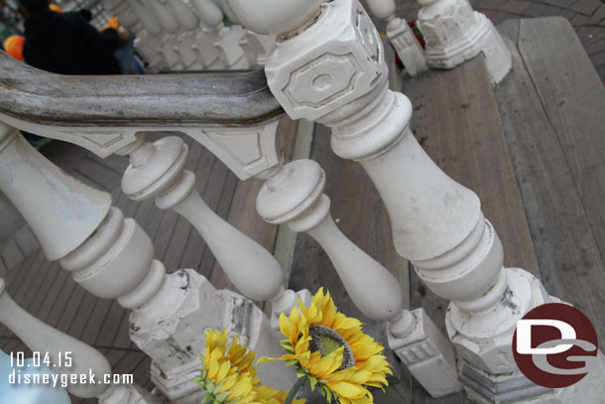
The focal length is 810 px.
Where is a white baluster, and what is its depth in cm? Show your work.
Pixel: (357, 271)
Opposite edges: (272, 170), (456, 388)
Apparent size = √((456 - 272)² + (388 - 170)²) = 285 px
True size ≈ 55.0 cm
Distance = focal length · true size / apparent size = 810 · 55.0 / 285 = 156.3 cm
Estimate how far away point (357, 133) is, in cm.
134.3
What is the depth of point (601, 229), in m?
1.920
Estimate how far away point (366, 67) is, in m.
1.261
